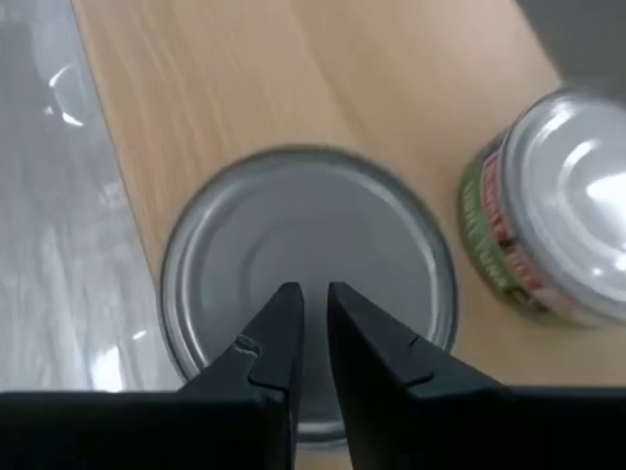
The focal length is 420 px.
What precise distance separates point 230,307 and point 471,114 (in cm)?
13.2

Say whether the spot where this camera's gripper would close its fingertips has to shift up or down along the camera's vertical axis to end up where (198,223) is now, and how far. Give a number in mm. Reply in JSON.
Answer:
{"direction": "up", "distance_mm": 22}

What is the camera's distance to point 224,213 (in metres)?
0.125

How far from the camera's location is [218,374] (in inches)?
2.44

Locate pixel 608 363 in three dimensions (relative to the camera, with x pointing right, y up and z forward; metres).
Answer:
(0.111, -0.048, 0.166)

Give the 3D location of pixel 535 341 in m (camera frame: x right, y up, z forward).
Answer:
(0.082, -0.040, 0.163)

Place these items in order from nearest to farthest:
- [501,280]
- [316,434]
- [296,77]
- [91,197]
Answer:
1. [316,434]
2. [501,280]
3. [296,77]
4. [91,197]

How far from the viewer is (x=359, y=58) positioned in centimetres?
18.3

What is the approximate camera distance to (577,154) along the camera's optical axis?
0.142m

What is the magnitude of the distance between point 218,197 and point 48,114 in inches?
10.04

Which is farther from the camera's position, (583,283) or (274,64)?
(274,64)

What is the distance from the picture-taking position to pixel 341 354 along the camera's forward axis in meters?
0.091

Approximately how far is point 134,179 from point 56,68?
233 millimetres

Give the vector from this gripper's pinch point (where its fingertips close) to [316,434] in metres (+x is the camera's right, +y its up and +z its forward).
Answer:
(-0.002, -0.034, 0.003)

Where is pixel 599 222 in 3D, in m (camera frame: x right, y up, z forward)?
(0.088, 0.004, 0.136)

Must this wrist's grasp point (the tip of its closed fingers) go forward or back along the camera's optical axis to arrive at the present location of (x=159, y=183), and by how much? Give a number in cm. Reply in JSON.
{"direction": "forward", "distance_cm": 4.4}

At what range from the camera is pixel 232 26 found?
17.8 cm

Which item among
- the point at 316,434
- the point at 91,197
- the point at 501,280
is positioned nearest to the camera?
the point at 316,434

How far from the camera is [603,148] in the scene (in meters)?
0.144

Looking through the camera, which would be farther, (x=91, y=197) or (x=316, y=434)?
(x=91, y=197)

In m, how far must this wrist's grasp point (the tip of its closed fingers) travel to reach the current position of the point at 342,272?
0.020

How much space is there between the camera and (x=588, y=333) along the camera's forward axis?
0.550 ft

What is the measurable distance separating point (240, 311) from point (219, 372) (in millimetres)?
58

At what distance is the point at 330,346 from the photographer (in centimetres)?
9.9

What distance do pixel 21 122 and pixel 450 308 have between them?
0.321 metres

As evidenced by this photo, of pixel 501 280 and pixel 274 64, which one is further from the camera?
pixel 274 64

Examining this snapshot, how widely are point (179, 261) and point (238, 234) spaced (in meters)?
0.019
